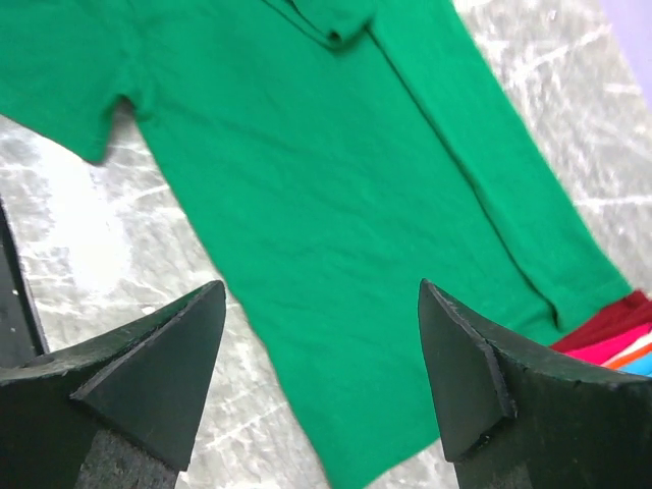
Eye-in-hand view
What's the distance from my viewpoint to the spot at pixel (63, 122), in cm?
32.3 cm.
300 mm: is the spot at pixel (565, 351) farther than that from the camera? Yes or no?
Yes.
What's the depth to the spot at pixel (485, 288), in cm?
39.4 cm.
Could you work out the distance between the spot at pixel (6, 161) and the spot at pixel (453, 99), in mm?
411 mm.
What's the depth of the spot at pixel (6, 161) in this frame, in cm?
31.0 cm.
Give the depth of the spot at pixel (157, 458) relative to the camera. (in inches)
3.7 in.
